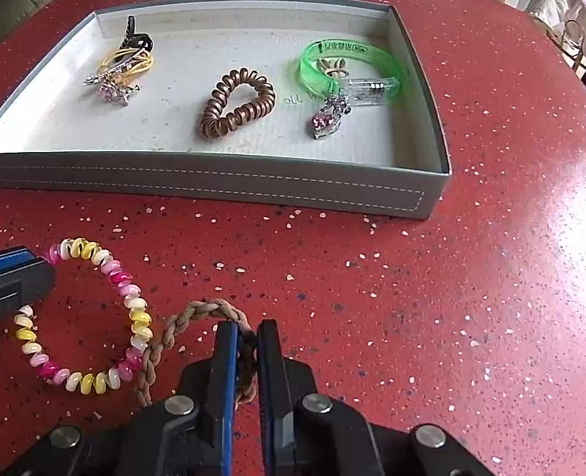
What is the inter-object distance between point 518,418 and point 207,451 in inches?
5.89

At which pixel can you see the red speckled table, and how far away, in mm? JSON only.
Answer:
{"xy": [494, 311], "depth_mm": 164}

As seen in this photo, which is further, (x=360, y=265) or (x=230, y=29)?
(x=230, y=29)

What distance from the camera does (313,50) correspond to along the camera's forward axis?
0.25m

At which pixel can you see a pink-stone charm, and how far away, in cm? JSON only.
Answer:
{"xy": [329, 119], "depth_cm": 21.2}

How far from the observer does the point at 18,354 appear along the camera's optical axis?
141 mm

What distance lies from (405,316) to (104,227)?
161 millimetres

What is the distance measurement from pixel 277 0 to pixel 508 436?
350mm

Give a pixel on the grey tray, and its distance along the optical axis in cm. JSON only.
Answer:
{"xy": [205, 185], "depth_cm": 18.3}

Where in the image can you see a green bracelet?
(353, 62)

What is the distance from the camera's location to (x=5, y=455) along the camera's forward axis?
11.2 centimetres

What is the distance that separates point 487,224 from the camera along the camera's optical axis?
0.19 metres

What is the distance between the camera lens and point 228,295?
0.17 m

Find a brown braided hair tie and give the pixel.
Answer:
(163, 341)

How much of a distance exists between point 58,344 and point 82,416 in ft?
0.13

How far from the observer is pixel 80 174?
180 mm

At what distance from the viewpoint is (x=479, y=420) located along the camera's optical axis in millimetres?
136

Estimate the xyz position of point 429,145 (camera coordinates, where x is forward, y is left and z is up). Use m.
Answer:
(0.190, -0.076, 0.050)

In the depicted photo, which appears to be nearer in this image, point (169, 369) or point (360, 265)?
point (169, 369)

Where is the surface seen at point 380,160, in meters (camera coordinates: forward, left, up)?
(0.209, -0.052, 0.045)

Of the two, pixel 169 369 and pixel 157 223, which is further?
pixel 157 223

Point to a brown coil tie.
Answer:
[235, 104]

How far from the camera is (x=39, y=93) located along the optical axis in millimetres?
232
